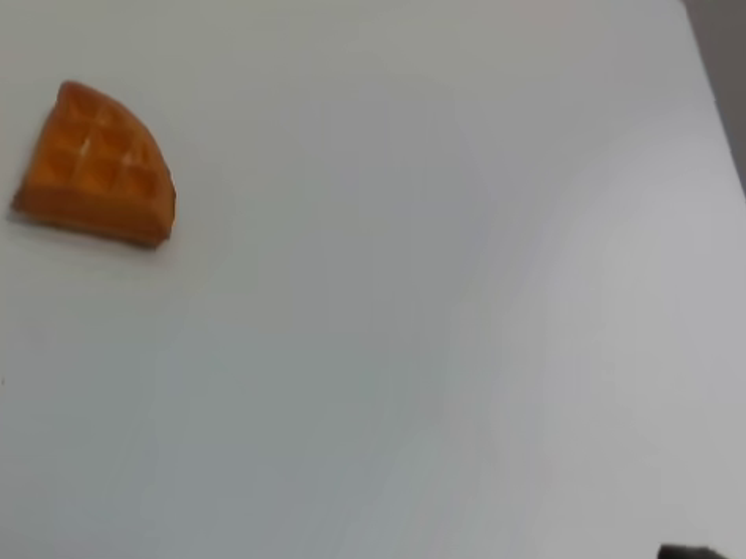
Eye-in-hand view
the waffle at pixel (98, 177) physical width (inches) = 3
camera range to the waffle at pixel (98, 177) (inches) = 19
